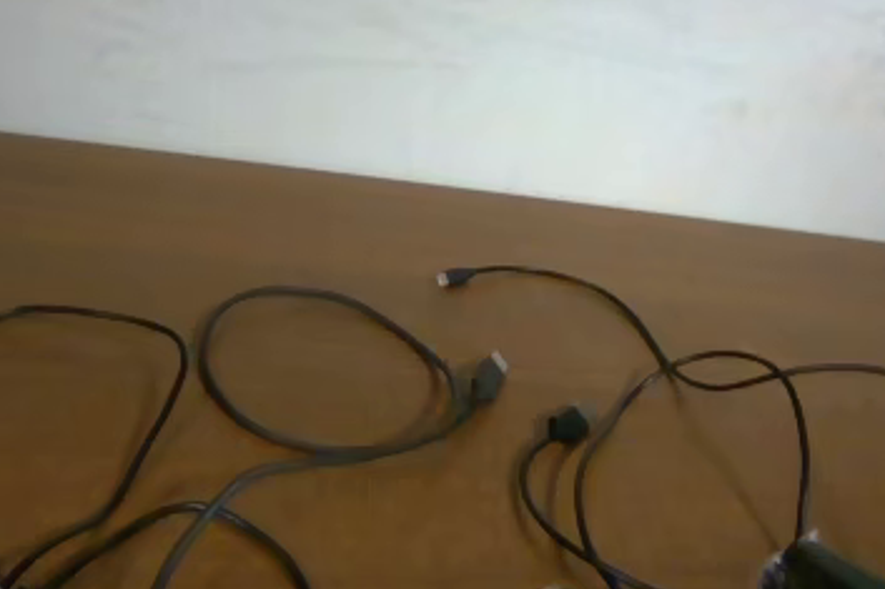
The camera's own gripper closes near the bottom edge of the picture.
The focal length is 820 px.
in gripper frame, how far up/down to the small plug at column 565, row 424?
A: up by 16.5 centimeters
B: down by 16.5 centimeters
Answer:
B: down by 16.5 centimeters
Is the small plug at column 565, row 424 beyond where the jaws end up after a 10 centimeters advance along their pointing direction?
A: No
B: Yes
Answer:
B: Yes
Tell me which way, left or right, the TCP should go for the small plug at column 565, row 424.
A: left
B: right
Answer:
B: right
